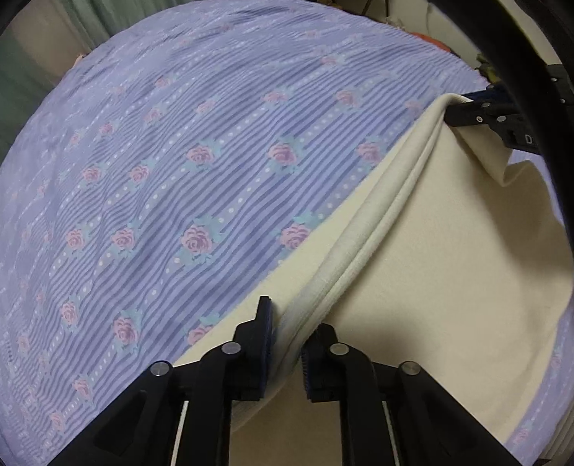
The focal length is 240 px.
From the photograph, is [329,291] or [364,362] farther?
[329,291]

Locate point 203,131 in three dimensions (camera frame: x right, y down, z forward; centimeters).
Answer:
(-7.1, -8.7, 17.8)

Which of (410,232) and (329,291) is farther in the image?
(410,232)

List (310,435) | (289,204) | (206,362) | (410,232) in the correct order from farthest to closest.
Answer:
(289,204), (410,232), (310,435), (206,362)

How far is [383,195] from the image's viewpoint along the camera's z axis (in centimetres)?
11.7

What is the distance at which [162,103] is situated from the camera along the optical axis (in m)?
0.199

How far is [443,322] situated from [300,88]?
222 mm

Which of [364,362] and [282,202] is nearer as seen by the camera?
[364,362]

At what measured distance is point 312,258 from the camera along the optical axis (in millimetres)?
118

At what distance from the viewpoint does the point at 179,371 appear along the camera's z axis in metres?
0.066

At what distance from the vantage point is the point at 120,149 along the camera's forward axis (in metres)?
0.181

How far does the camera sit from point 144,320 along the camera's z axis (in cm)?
12.7

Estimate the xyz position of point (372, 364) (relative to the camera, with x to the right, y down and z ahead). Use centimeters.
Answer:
(2.8, 4.3, 6.5)

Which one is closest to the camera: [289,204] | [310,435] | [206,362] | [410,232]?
[206,362]

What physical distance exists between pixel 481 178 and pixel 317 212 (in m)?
0.144

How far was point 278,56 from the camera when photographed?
0.222 m

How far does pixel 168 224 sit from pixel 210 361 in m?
0.113

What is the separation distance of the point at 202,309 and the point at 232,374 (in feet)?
0.233

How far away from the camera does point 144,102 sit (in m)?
0.204

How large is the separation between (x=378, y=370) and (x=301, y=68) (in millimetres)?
267

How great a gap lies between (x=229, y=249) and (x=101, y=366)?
0.139 m

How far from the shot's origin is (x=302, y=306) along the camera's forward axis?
9.3cm

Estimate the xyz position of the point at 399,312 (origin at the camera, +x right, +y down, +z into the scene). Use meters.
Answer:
(0.062, 0.043, 0.114)
